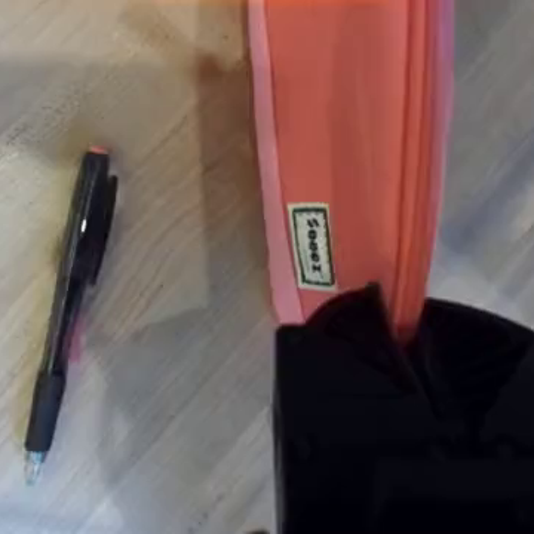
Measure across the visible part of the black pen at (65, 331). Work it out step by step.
Real span ≈ 14.3 cm
Edge pixels: (35, 477), (104, 152)
Apparent span = √((104 − 35)² + (477 − 152)²) = 332 px
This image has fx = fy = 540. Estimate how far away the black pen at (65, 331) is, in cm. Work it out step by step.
Distance from the camera = focal length × real span / apparent span = 540 × 14.3 / 332 = 23.3 cm
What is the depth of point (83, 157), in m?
0.22
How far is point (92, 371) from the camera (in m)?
0.24
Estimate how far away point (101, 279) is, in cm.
23.6
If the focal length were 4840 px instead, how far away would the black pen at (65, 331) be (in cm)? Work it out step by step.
Distance from the camera = focal length × real span / apparent span = 4840 × 14.3 / 332 = 208.5 cm
